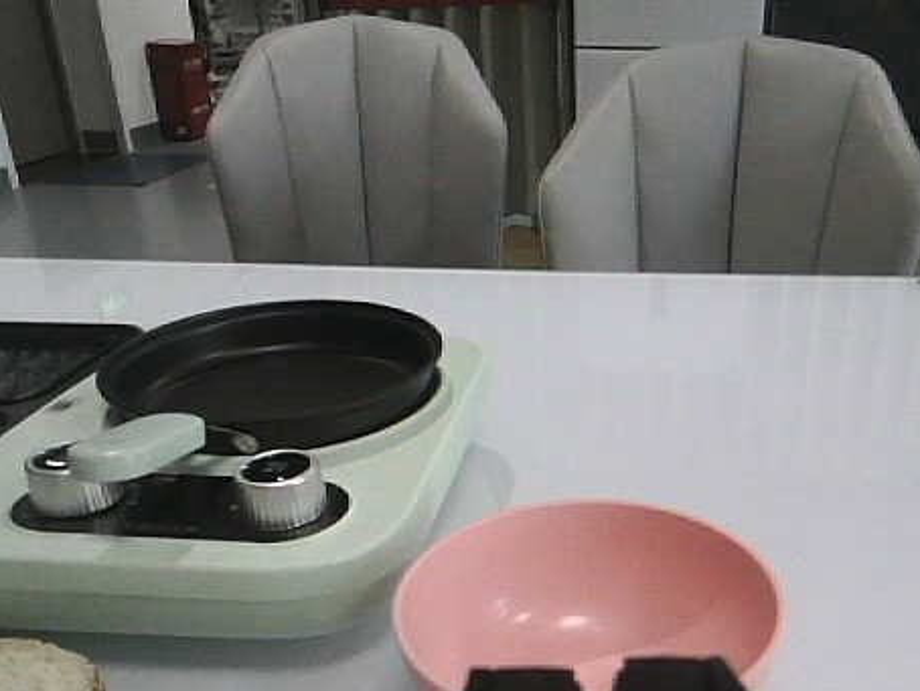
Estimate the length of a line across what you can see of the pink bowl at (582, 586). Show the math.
Real span ≈ 13.0 cm
Edges: (394, 613), (781, 613)
Apparent span = 781 - 394 = 387 px
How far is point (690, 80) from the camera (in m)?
1.28
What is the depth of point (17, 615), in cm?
38.3
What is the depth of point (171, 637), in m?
0.42
